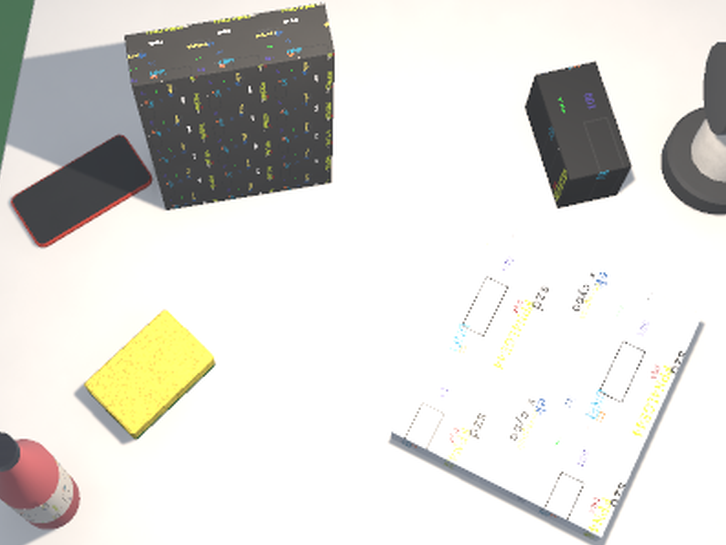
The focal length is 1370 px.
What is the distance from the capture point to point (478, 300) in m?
1.381

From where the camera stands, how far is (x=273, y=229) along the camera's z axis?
56.36 inches

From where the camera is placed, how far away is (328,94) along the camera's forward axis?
1.255 meters

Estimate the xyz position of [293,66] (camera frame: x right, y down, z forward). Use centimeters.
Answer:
(-6.1, -17.9, 119.3)

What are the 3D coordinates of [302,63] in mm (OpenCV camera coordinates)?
(-53, -182, 1190)

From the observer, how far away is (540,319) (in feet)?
4.518

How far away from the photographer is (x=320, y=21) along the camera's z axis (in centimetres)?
119.4

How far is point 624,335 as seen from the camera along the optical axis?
1.374 metres

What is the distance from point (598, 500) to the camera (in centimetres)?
131.8

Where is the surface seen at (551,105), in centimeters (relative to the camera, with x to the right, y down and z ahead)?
(19.0, -16.9, 140.5)

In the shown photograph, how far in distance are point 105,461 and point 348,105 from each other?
462mm

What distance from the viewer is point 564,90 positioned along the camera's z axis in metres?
1.411

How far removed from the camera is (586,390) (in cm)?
135.4
